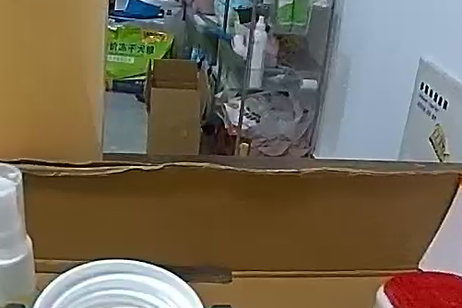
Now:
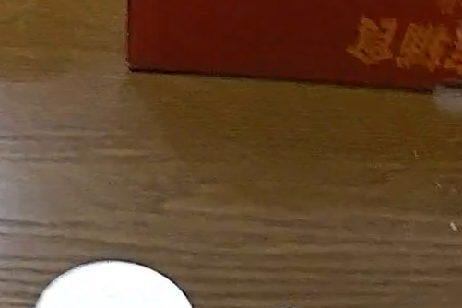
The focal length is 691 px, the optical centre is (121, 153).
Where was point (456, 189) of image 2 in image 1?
out of view
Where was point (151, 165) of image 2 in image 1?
out of view
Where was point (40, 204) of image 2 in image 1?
out of view
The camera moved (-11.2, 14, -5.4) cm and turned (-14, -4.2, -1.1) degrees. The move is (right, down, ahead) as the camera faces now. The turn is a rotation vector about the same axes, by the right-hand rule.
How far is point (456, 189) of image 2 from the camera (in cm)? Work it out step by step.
Match in image 1: out of view, so can't triangulate
Depth ≈ 22.4 cm
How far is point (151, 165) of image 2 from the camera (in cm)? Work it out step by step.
Match in image 1: out of view, so can't triangulate
Depth ≈ 22.7 cm
